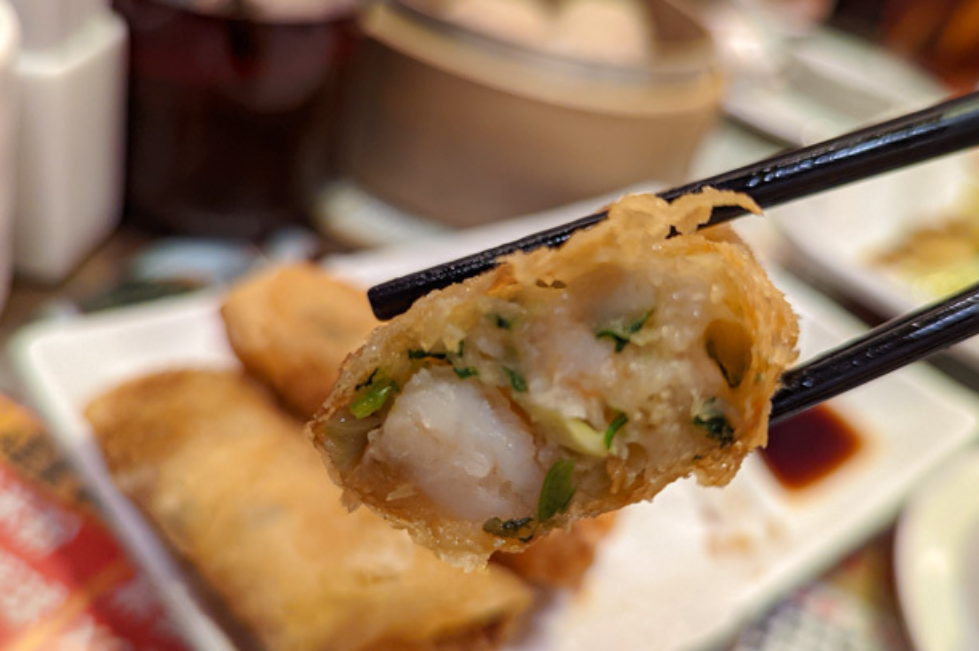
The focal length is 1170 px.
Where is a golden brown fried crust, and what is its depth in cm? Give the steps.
Pixel: (565, 266)
Endpoints: (329, 469), (767, 276)
Apparent span = √((767 − 329)² + (469 − 276)²) = 479 px
Actual span ≈ 5.1 cm
Distance from the camera = focal length × actual span ÷ apparent span = 1170 × 5.1 ÷ 479 = 12.5 cm
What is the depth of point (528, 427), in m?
0.135
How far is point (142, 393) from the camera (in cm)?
20.9
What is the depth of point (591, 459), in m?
0.131
